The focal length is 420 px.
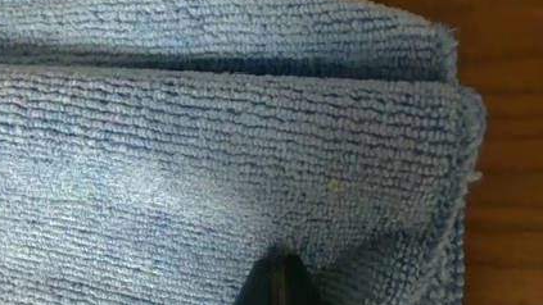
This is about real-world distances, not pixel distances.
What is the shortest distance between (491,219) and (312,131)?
47 millimetres

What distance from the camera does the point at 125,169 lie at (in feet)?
0.30

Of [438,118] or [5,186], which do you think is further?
[5,186]

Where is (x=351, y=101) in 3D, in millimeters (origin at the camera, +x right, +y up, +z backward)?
(16, 10, -81)

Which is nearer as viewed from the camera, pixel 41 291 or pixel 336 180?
pixel 336 180

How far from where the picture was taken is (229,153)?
87mm

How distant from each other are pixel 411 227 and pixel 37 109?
0.278 ft

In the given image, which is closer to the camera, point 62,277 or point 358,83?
point 358,83

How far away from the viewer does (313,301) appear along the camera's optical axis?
72 millimetres

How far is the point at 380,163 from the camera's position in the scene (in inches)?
3.24

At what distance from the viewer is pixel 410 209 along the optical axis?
0.08m

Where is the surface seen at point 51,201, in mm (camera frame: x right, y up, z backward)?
(-53, -12, -101)

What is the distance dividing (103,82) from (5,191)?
0.132 feet

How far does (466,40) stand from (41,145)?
0.322ft

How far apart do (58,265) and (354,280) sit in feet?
0.24

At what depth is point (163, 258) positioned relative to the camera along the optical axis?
10.0 cm

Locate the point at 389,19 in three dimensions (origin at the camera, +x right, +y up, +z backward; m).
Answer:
(0.024, 0.027, -0.083)

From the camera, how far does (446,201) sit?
0.08 metres

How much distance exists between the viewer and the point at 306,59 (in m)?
0.09

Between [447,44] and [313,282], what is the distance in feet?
0.19

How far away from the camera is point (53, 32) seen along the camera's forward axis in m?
0.10
